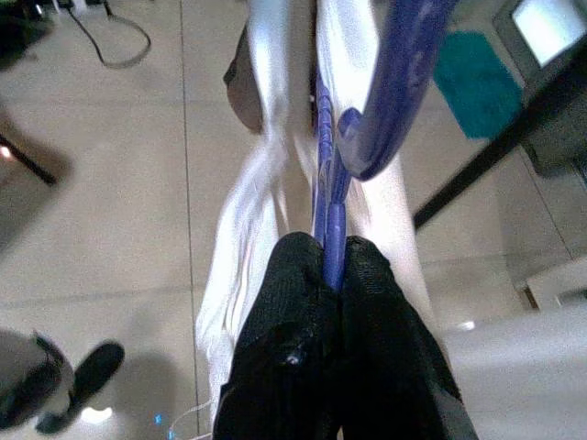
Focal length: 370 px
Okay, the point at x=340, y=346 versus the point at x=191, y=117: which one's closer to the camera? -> The point at x=340, y=346 sits closer.
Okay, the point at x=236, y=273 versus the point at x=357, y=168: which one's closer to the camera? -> The point at x=357, y=168 sits closer.
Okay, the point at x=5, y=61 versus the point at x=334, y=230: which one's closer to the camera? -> The point at x=334, y=230 sits closer.
